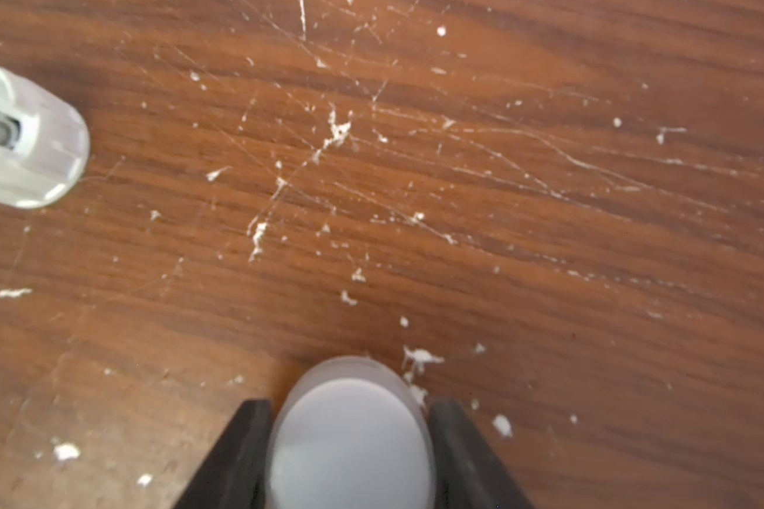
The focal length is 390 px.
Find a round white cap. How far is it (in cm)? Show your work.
Location: (350, 468)
Endpoints: (269, 451), (432, 451)
Span in pixels = 432 - 269 = 163 px
Real span ~ 3.3 cm
Distance = focal length * real span / span in pixels = 390 * 3.3 / 163 = 7.9 cm
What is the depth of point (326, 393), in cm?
8.2
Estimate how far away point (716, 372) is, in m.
0.106
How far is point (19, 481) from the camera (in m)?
0.105
